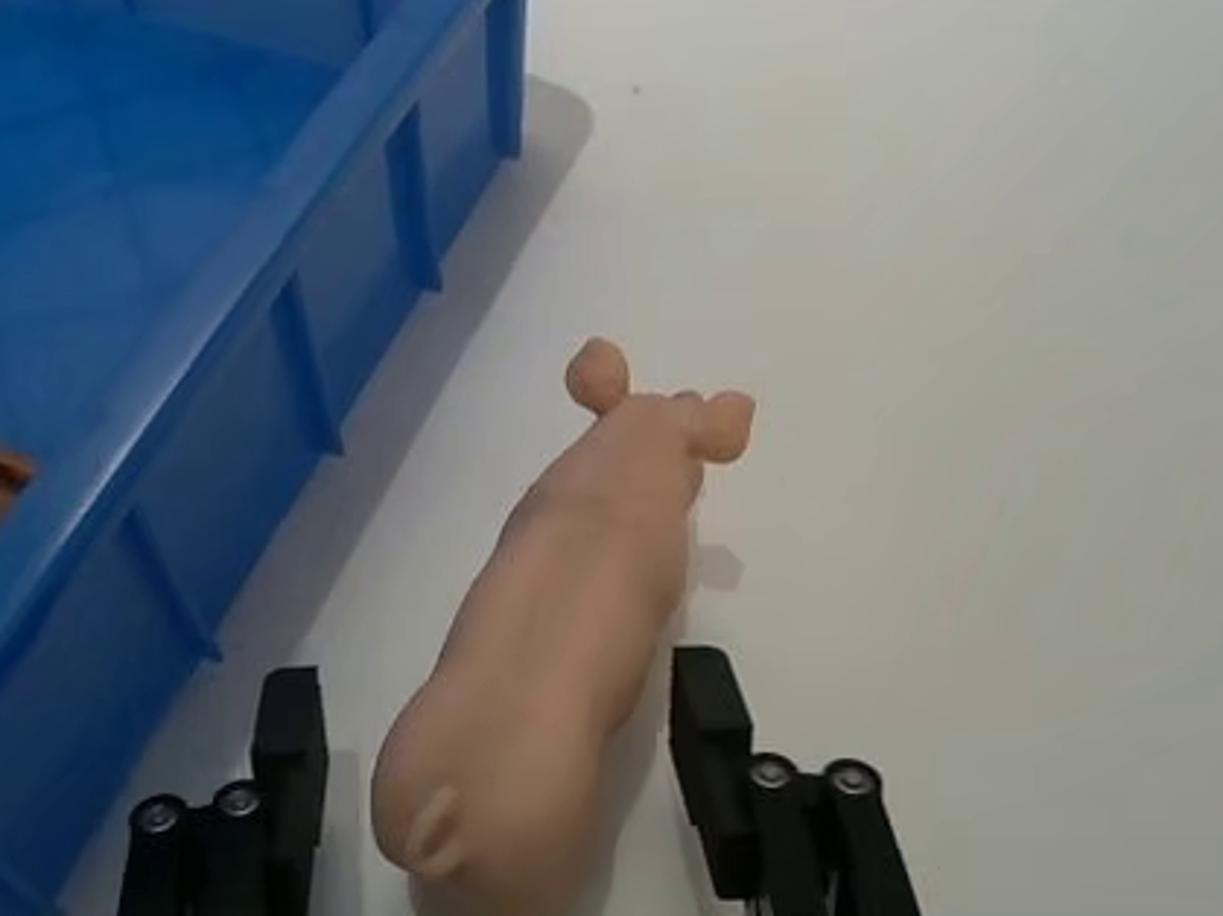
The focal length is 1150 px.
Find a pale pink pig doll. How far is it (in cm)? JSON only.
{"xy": [485, 783], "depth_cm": 13.9}
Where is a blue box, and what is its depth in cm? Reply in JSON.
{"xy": [45, 91], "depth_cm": 29.5}
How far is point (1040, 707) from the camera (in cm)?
19.5
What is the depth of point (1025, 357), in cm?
23.9
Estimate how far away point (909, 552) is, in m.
0.213
